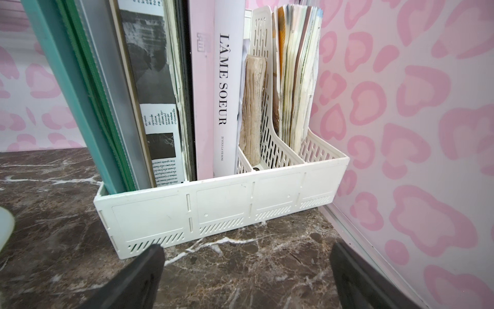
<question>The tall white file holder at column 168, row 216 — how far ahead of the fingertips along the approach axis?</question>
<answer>Approximately 3.3 inches</answer>
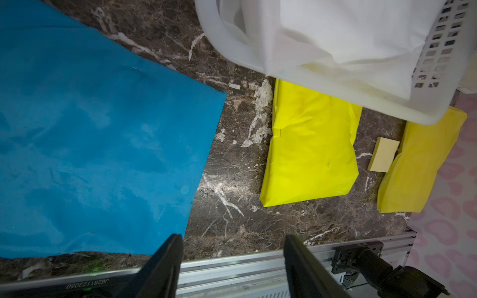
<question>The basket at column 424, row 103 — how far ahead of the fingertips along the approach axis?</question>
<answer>Approximately 7.0 inches</answer>
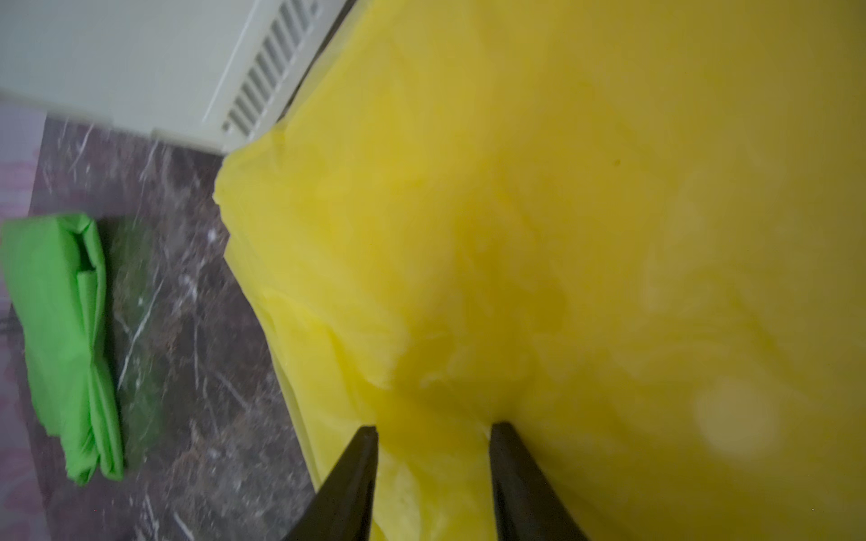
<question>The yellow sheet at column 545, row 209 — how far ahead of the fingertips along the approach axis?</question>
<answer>Approximately 0.9 inches</answer>
